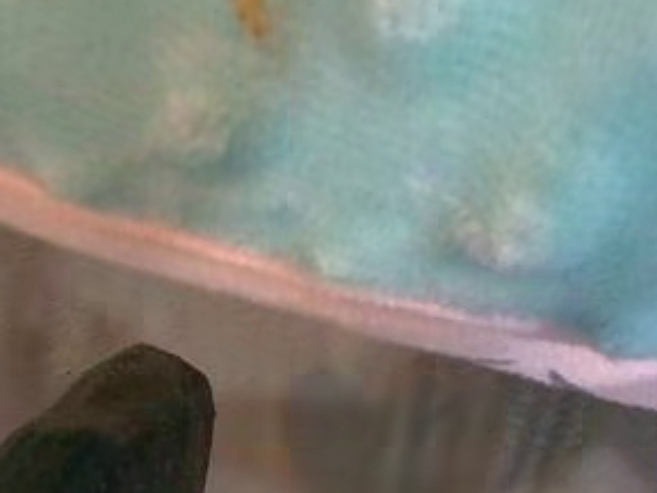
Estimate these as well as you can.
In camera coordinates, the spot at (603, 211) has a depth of 6 centimetres.
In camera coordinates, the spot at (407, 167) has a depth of 7 centimetres.
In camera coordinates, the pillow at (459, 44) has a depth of 6 centimetres.
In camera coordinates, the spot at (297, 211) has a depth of 8 centimetres.
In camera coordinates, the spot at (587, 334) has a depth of 7 centimetres.
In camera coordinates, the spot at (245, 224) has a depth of 8 centimetres.
